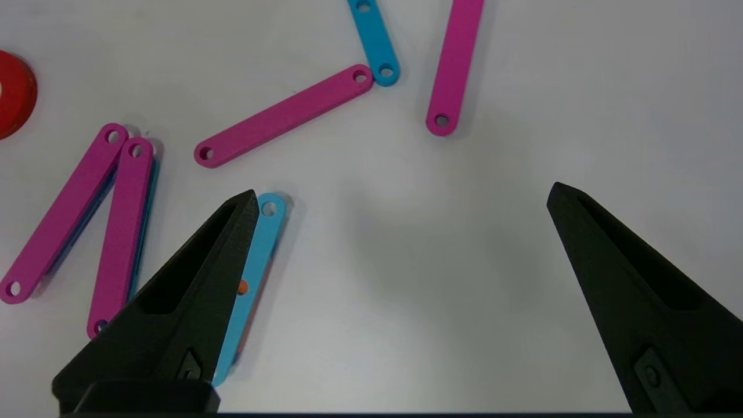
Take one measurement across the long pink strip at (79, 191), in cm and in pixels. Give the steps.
Real span ≈ 12.9 cm
Opposite edges: (7, 302), (122, 127)
Span in pixels = √((122 - 7)² + (302 - 127)²) = 209 px
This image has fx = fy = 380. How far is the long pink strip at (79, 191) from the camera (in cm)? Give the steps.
Depth = focal length · real span / span in pixels = 380 · 12.9 / 209 = 23.5 cm
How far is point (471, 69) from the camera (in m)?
0.251
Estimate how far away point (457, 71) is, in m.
0.238
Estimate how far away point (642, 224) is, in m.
0.229
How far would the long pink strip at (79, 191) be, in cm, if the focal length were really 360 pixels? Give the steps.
Depth = focal length · real span / span in pixels = 360 · 12.9 / 209 = 22.2 cm
